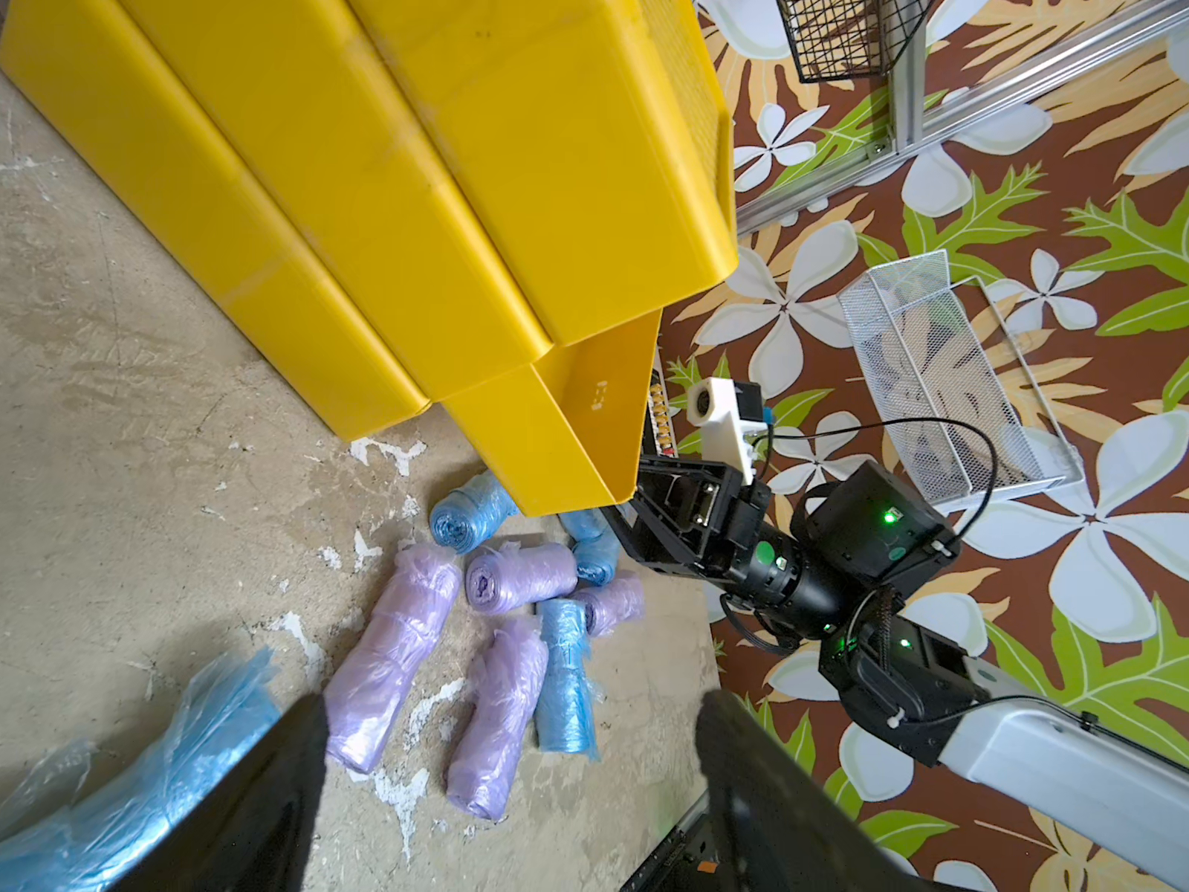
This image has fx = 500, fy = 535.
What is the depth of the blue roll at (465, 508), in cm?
30.5
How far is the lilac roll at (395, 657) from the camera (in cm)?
25.0
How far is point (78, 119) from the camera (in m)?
0.206
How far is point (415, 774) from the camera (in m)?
0.281
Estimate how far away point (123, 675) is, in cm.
19.1
